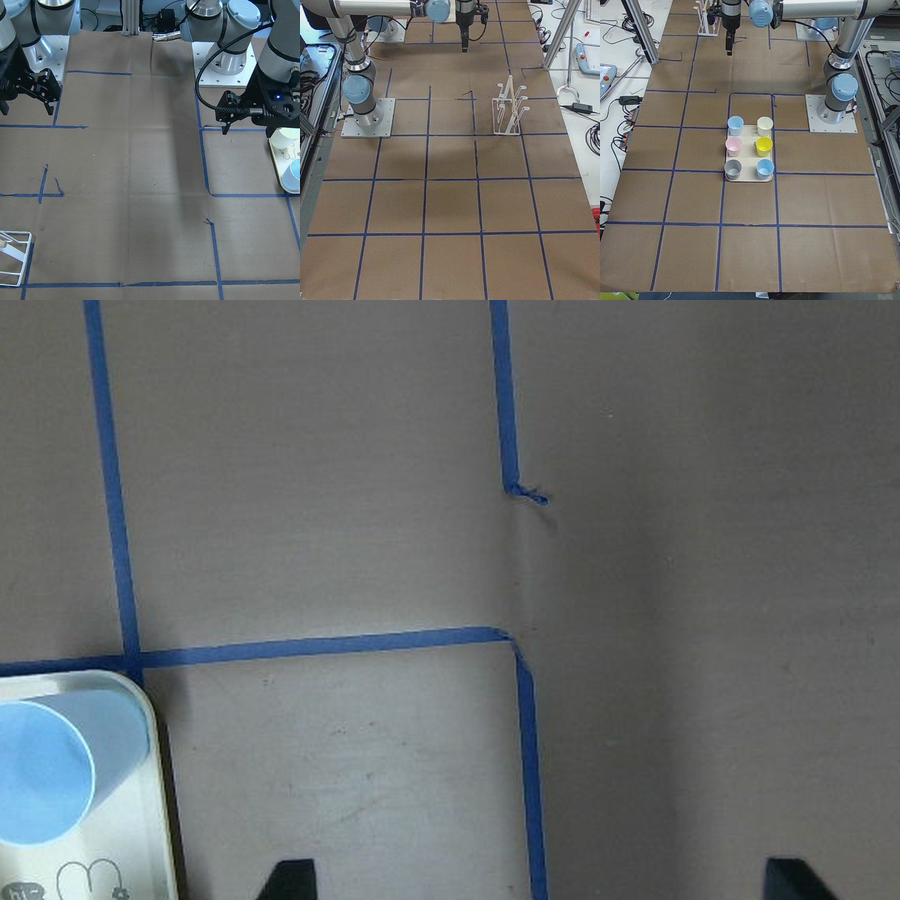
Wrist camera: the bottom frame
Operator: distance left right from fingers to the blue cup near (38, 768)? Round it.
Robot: 0.28 meters to the left
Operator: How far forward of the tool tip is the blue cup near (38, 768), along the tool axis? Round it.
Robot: Approx. 0.26 meters
